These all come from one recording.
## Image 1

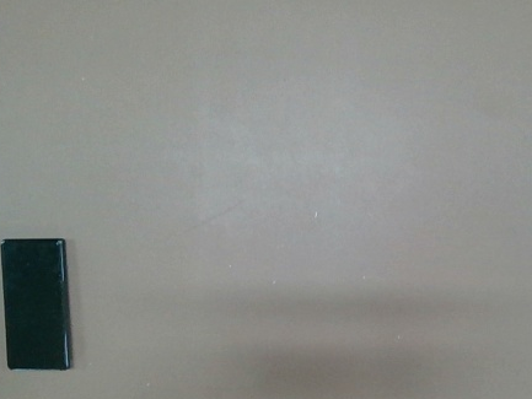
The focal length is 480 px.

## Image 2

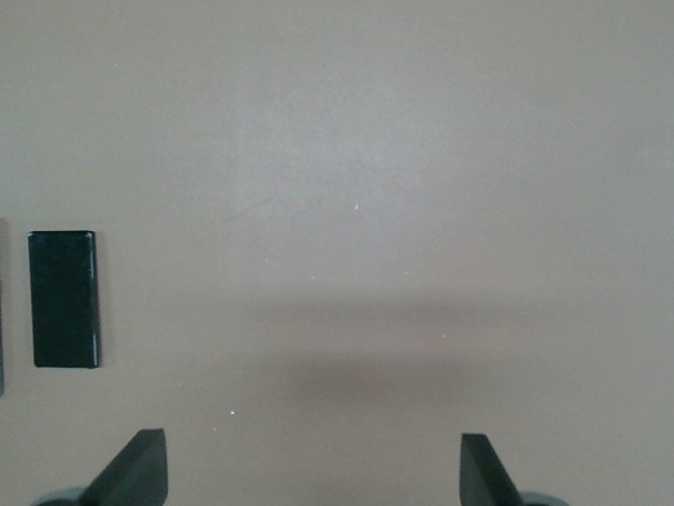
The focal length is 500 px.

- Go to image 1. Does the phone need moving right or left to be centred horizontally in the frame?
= right
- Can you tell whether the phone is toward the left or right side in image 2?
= left
